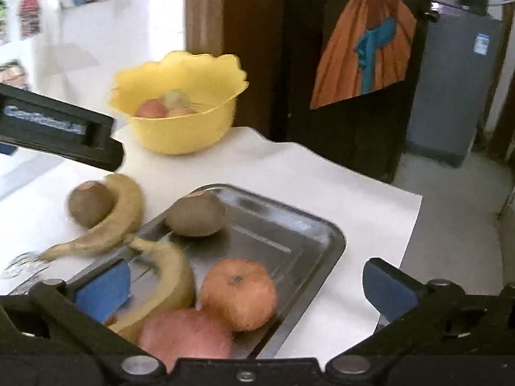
Compared with 80 millimetres, is the kiwi wider? Write 1 for yes and 0 for no. 0
The yellow colander bowl at pixel (x=180, y=127) stays where it is. Does the steel tray at pixel (x=305, y=238) need to be moved left or right to reach it? left
To bring the kiwi over to the banana, does the robot need to move it down or up in the image? down
quick one: in the image, would the kiwi go down or up to get to the orange fruit at pixel (x=240, y=299)? down
To place the steel tray at pixel (x=305, y=238) at the red apple, would a person move it down or up in the picture? down
On the screen, which way vertically is the orange fruit at pixel (x=240, y=299) from the yellow colander bowl at pixel (x=180, y=127)? Up or down? down
